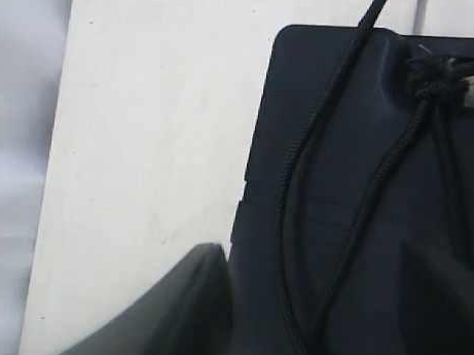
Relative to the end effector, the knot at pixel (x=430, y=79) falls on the right.
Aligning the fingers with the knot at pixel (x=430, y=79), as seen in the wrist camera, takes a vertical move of 2.4 cm up.
